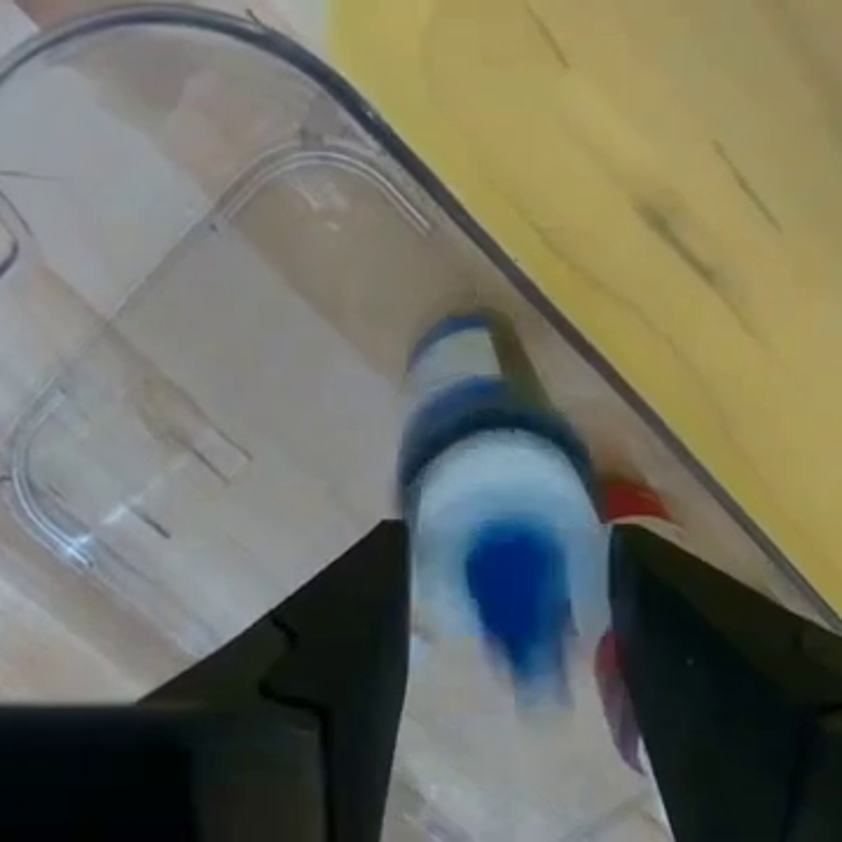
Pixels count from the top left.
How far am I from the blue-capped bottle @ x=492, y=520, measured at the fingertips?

0.013 metres.

